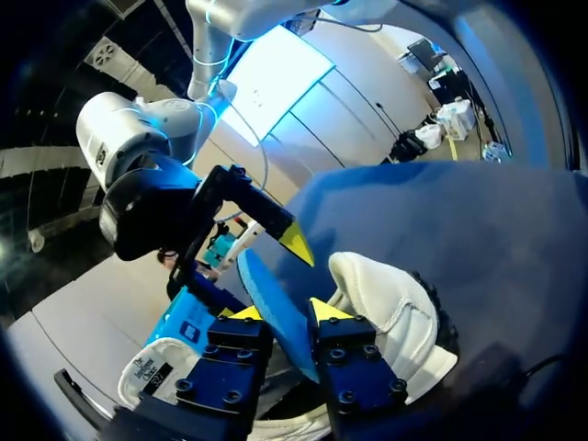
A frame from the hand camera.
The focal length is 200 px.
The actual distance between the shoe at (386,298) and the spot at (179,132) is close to 0.314m.
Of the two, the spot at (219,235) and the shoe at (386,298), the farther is the spot at (219,235).
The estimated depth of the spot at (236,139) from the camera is 1.899m.
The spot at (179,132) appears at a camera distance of 0.231m.
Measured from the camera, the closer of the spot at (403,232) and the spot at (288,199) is the spot at (403,232).
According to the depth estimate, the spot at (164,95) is 3.259m from the camera.
